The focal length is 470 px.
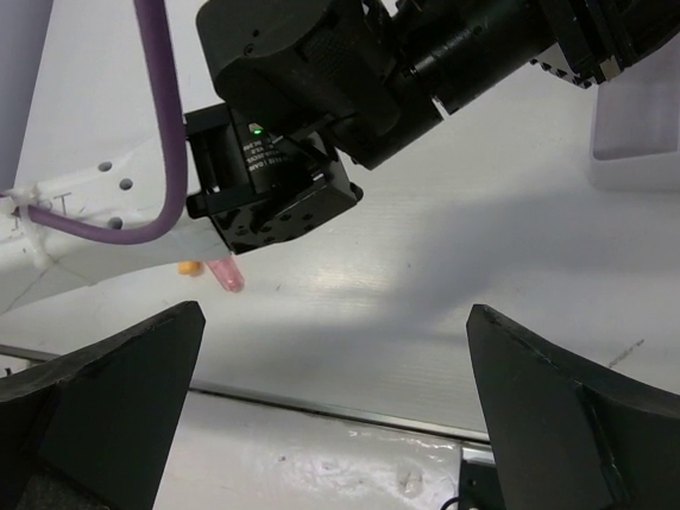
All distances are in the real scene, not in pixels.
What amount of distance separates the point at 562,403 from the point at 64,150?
81.3 centimetres

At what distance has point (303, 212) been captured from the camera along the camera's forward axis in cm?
24.4

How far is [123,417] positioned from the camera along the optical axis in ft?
0.333

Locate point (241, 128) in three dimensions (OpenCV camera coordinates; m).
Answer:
(-0.050, -0.064, 0.237)

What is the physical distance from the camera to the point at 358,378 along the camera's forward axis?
17.17 inches

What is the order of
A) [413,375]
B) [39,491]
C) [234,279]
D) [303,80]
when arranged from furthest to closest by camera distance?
[234,279] → [413,375] → [303,80] → [39,491]

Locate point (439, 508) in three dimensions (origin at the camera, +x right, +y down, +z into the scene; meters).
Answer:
(0.082, 0.209, 0.379)

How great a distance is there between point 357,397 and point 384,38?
33.4cm

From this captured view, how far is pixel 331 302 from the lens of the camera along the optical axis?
1.520 ft

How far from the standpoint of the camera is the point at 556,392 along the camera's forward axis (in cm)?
8.5

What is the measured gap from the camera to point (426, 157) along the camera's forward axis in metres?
0.445

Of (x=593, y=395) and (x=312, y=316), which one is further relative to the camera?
(x=312, y=316)

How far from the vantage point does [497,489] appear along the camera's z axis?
0.356m

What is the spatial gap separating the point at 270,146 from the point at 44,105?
0.734 meters

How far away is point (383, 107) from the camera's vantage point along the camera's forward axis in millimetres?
199

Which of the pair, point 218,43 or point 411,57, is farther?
point 411,57

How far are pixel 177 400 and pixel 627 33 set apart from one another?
21.7 centimetres

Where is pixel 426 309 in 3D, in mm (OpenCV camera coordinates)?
(77, 49, 418)

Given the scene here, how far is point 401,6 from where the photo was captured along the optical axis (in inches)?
7.63

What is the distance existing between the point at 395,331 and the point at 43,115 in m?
0.705

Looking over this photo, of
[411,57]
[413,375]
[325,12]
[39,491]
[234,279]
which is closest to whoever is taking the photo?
[39,491]

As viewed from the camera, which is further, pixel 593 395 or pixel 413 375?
pixel 413 375

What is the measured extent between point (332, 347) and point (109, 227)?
0.267m
